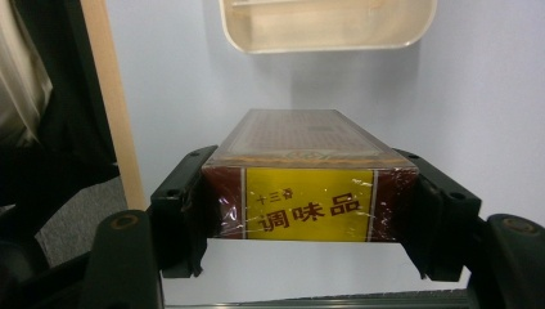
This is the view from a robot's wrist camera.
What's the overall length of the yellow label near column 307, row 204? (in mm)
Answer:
Roughly 30 millimeters.
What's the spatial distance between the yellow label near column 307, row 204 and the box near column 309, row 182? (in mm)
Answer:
About 6 millimeters apart.
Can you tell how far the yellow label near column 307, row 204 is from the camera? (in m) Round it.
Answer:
0.07 meters or so.
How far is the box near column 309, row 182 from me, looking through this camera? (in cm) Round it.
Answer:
The box near column 309, row 182 sits about 7 centimeters away.
